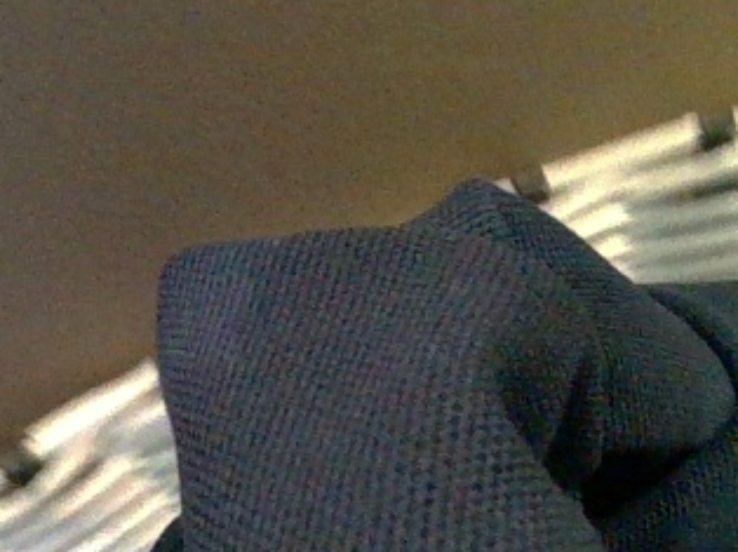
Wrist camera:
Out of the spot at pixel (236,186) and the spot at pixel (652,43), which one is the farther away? The spot at pixel (652,43).
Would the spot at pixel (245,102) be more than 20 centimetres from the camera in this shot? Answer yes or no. No.
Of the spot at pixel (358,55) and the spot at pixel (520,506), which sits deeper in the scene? The spot at pixel (358,55).
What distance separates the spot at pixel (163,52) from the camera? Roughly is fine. 15 centimetres.
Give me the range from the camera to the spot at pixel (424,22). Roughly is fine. 17 centimetres.
